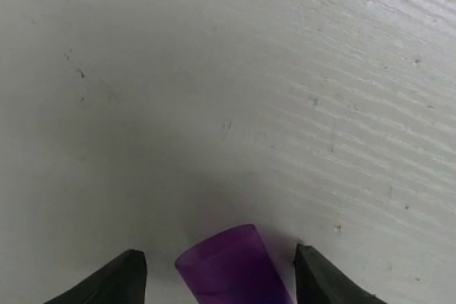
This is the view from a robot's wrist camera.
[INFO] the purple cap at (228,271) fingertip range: 0.7 cm.
